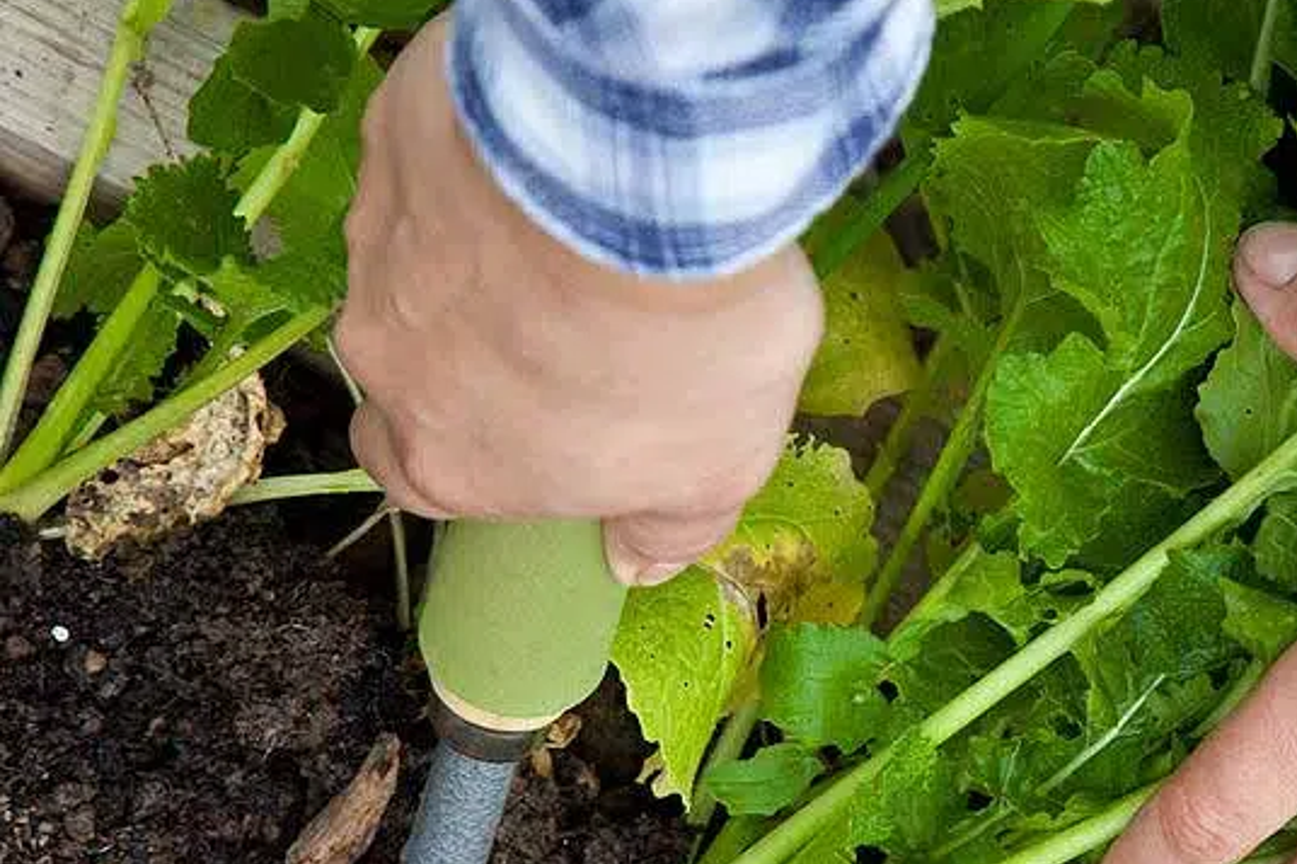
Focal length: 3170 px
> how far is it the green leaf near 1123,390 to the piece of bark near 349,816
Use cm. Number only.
21.8
